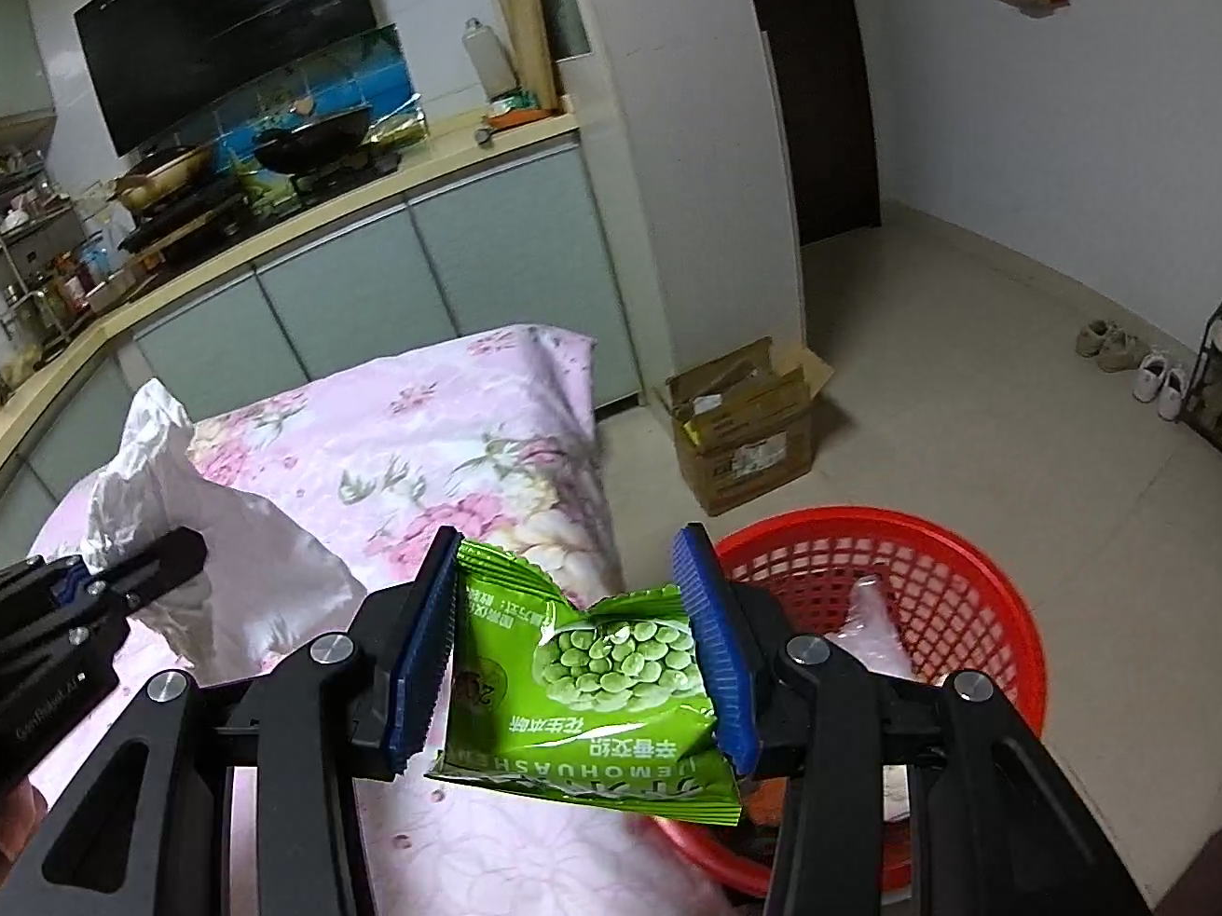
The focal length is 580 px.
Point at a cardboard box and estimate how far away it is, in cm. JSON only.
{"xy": [739, 410], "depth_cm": 103.6}
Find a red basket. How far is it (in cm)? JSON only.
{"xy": [956, 612], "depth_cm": 24.3}
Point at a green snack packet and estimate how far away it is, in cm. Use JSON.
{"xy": [573, 704], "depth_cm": 9.0}
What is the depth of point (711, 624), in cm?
8.7
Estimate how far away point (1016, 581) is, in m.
0.783
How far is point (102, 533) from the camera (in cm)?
13.9
